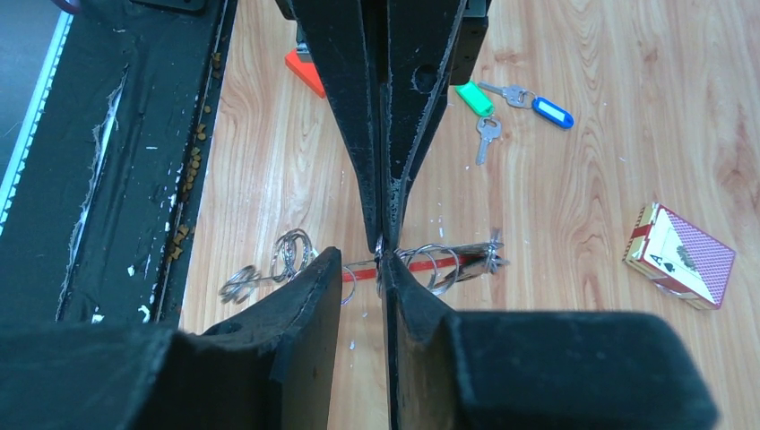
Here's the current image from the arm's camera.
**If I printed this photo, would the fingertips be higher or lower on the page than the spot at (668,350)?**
higher

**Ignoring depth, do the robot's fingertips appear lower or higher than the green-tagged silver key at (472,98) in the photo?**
lower

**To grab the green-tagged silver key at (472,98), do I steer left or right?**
right

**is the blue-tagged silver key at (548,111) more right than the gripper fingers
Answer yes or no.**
yes

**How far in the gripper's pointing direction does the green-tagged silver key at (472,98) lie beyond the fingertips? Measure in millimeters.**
about 254 millimeters

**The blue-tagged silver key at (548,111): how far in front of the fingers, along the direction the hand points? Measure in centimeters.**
about 25.1 centimeters

